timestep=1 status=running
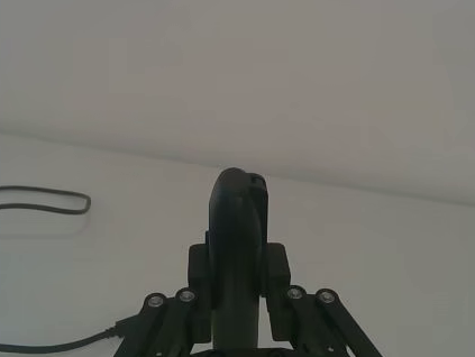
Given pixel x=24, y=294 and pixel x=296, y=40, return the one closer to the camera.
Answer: pixel x=24, y=294
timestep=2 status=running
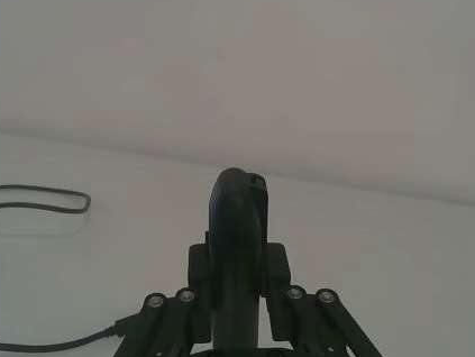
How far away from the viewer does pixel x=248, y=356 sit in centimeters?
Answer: ~11.5 cm
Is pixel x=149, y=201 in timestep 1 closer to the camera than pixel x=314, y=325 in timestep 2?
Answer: no
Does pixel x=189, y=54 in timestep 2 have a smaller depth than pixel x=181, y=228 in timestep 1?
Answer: no
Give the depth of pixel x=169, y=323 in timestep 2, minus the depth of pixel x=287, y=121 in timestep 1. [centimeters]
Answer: -44.7 cm
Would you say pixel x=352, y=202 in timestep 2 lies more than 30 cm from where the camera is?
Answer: yes
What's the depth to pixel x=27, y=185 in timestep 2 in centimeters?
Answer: ~54.2 cm
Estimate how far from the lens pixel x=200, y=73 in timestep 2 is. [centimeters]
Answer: ~59.4 cm
